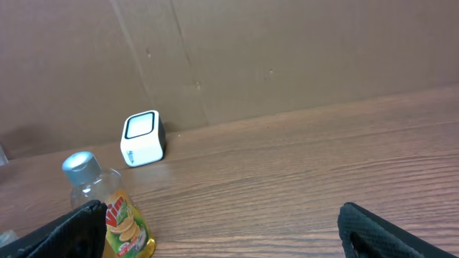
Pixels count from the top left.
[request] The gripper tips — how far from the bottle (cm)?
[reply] about 21.8 centimetres
